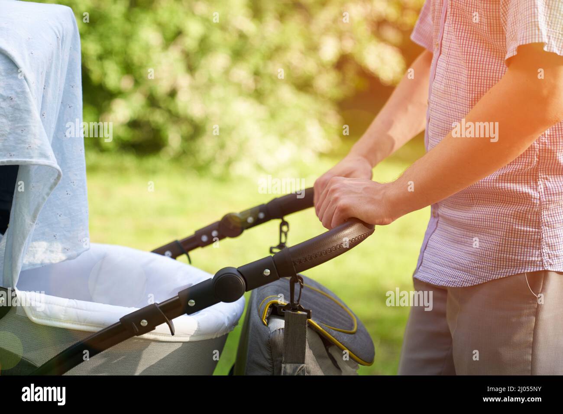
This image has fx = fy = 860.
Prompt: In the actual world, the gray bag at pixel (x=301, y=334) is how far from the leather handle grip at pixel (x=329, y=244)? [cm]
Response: My estimate is 12.6 cm.

